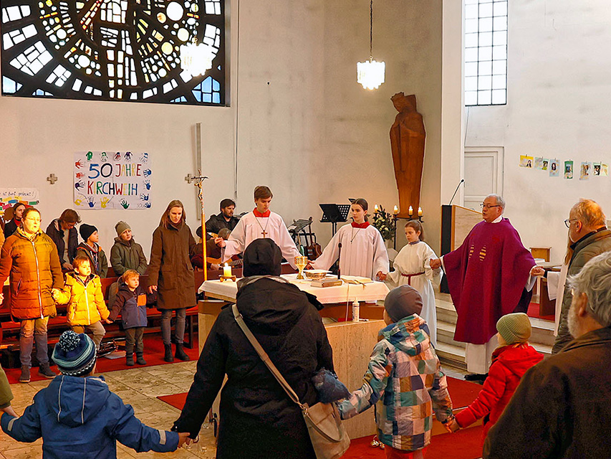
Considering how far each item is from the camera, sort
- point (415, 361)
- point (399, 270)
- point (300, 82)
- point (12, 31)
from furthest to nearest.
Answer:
point (300, 82) → point (12, 31) → point (399, 270) → point (415, 361)

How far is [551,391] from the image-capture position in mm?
1854

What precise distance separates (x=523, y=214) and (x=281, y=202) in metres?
3.82

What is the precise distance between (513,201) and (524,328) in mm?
8349

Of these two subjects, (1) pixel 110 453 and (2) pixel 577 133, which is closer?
(1) pixel 110 453

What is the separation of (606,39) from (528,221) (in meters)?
2.74

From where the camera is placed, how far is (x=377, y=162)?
12904mm

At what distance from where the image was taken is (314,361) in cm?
291

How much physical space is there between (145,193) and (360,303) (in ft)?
22.4

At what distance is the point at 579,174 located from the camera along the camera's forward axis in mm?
11268

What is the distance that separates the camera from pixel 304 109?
42.6 ft

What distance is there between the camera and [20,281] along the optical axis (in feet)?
21.3

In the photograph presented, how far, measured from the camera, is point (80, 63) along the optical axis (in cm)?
1126

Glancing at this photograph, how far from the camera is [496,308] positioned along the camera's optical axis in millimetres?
6815

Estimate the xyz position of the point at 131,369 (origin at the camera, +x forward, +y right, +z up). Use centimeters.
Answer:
(714, -163, -131)

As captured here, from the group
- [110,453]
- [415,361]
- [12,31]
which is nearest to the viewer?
[110,453]

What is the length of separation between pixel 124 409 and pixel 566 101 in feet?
32.5

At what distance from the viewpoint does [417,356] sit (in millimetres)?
3785

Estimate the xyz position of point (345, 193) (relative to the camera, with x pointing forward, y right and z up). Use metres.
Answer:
(13.17, 0.67, 0.61)

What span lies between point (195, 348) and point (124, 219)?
3.77 m

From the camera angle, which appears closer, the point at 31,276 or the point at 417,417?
the point at 417,417

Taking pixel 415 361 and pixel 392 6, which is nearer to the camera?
pixel 415 361

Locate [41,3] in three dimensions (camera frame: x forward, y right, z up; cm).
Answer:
(1095, -382, 325)
